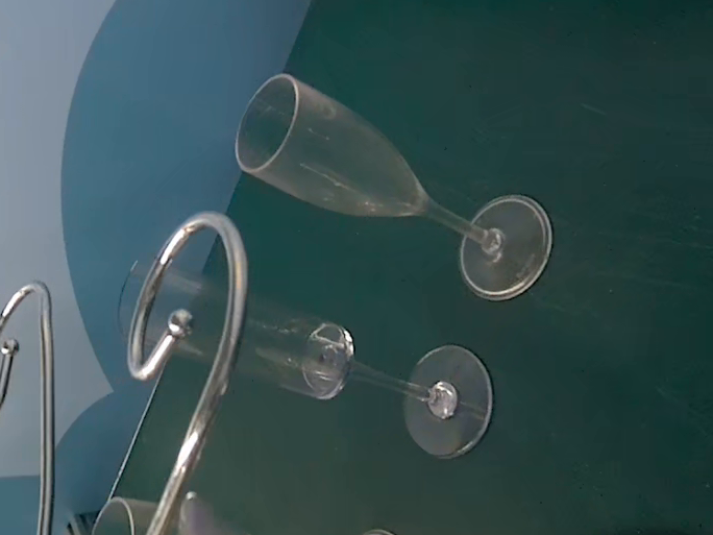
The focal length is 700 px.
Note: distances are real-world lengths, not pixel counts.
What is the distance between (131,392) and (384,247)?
1.421ft

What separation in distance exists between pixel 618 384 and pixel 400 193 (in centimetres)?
15.4

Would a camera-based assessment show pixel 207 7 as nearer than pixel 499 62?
No

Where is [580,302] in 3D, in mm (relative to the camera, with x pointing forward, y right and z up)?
(464, 126, -18)

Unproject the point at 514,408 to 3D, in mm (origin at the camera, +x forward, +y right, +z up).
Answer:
(475, 91, -80)

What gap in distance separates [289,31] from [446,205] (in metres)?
0.397

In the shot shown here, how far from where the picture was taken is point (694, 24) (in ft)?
1.518

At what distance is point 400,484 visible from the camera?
1.705ft

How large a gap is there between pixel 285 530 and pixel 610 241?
325 millimetres

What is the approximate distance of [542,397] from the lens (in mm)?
466

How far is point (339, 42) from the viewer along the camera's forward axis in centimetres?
72.0

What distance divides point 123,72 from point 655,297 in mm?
562

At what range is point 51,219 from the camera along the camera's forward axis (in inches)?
29.07

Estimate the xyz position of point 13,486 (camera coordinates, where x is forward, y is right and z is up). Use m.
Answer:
(0.803, -0.423, -0.254)

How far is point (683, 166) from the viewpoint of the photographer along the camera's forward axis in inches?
17.53

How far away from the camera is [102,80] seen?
0.730 m

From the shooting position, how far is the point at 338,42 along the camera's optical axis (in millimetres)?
720

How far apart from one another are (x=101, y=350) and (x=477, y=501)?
51.9 cm

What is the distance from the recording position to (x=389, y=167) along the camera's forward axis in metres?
0.417
